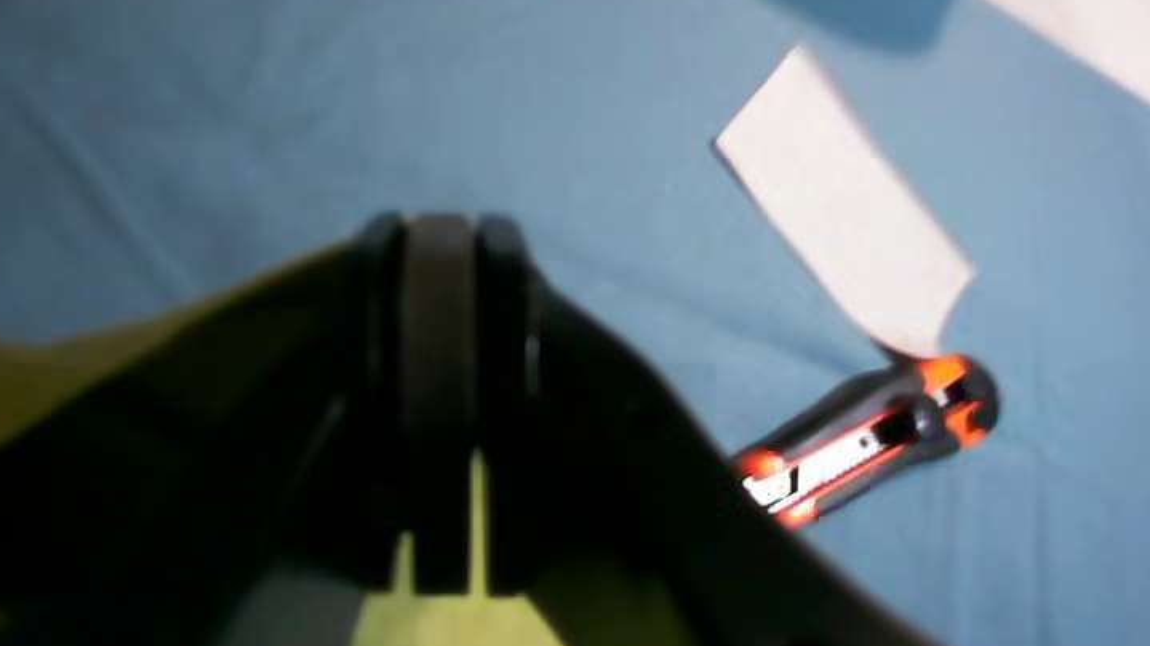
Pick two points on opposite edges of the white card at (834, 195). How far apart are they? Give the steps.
Actual span ≈ 13.9 cm
Endpoints: (757, 93), (941, 335)
Span in pixels = √((941 − 757)² + (335 − 93)²) = 304 px
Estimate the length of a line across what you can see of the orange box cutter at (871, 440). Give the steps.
Actual span ≈ 4.0 cm
Endpoints: (844, 382), (889, 476)
Span in pixels = √((889 − 844)² + (476 − 382)²) = 104 px
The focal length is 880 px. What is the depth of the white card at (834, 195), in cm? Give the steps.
Distance = focal length × actual span ÷ span in pixels = 880 × 13.9 ÷ 304 = 40.2 cm
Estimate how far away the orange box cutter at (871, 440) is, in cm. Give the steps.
Distance = focal length × actual span ÷ span in pixels = 880 × 4.0 ÷ 104 = 33.8 cm
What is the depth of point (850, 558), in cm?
34.1
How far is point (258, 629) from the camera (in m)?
0.066
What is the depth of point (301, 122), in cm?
27.6
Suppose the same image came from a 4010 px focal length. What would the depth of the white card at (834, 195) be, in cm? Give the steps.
Distance = focal length × actual span ÷ span in pixels = 4010 × 13.9 ÷ 304 = 183.4 cm
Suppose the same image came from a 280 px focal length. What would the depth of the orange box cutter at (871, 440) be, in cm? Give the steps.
Distance = focal length × actual span ÷ span in pixels = 280 × 4.0 ÷ 104 = 10.8 cm
